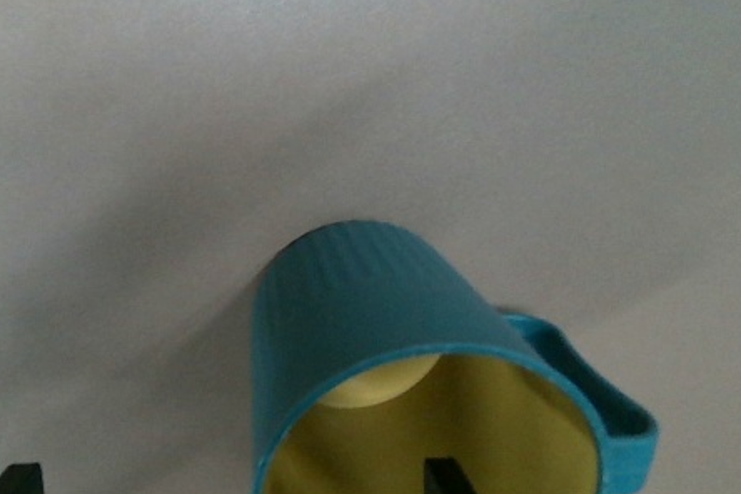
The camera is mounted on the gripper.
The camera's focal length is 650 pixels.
Query: If the hand keeps moving straight where it points, how far until the fingertips are level with the teal cup at (529, 419)? A rough figure will do. Don't use digits.
Result: Two centimetres
Query: Should the jaws be shifted right to match up with the teal cup at (529, 419)?
Result: Yes
